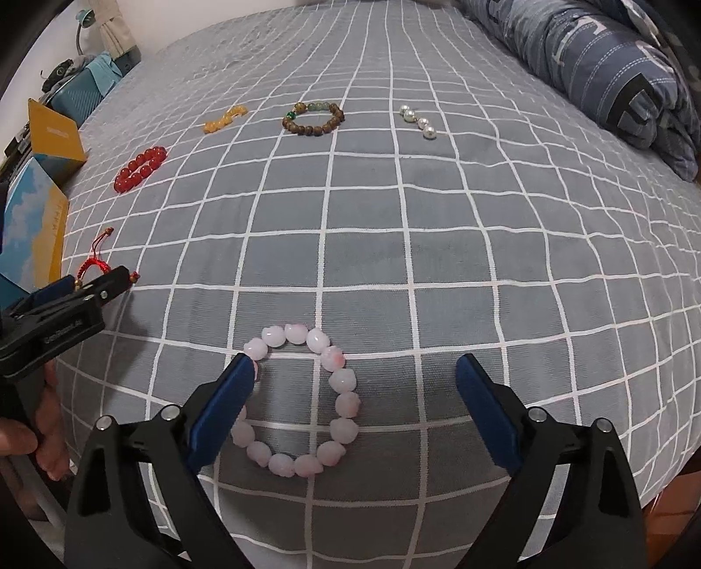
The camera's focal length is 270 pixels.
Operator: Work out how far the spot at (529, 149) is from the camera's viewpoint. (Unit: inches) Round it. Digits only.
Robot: 7
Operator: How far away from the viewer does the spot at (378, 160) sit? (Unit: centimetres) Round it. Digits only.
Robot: 19
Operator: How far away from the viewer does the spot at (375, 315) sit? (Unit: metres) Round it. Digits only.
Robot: 0.14
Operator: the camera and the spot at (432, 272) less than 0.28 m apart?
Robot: Yes.
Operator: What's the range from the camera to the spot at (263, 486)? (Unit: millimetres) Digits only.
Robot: 95
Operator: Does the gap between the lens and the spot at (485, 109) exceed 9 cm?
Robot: Yes.
